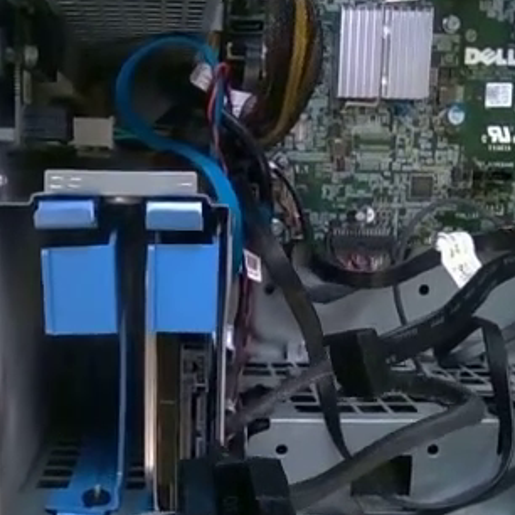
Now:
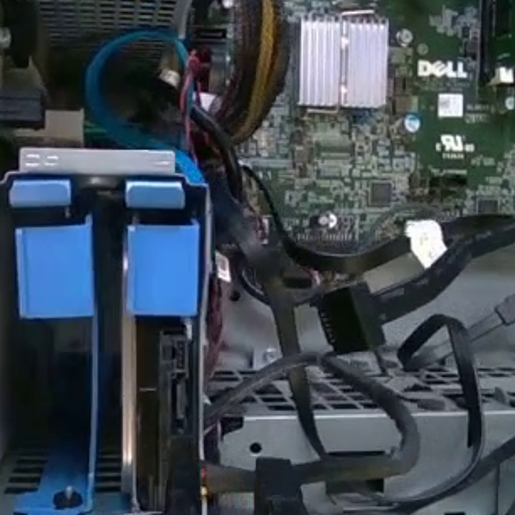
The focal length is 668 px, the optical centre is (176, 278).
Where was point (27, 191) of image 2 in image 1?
[52, 213]
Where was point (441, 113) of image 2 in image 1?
[489, 103]
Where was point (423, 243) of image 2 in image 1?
[454, 256]
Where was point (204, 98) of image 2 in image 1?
[237, 98]
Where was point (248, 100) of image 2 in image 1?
[280, 103]
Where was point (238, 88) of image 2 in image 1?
[270, 90]
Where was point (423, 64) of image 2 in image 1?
[471, 52]
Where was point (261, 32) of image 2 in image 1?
[294, 35]
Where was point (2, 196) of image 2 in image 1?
[29, 215]
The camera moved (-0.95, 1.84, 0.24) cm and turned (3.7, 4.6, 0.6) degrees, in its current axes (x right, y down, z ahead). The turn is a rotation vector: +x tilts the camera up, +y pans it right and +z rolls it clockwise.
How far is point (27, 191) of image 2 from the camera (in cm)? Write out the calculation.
In image 1: (52, 213)
Lens distortion: small
Without the rotation = (52, 213) rotated by (-3.7, -4.6, -0.6) degrees = (-4, 257)
Shift in y = 257 − 191 = 66 px
Pixels from centre = 257 − 278 = -21 px
Depth = (focal length × move down − pixels from centre × move ahead) ÷ shift = (668 × 1.84 − (-21) × 0.24) ÷ 66 = (1229.12 − (-5.04)) ÷ 66 = 1234.16 ÷ 66 = 18.7 cm
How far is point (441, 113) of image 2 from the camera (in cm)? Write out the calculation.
In image 1: (489, 103)
Lens distortion: small
Without the rotation = (489, 103) rotated by (-3.7, -4.6, -0.6) degrees = (420, 151)
Shift in y = 151 − 113 = 38 px
Pixels from centre = 151 − 278 = -127 px
Depth = (focal length × move down − pixels from centre × move ahead) ÷ shift = (668 × 1.84 − (-127) × 0.24) ÷ 38 = (1229.12 − (-30.48)) ÷ 38 = 1259.6 ÷ 38 = 33.1 cm
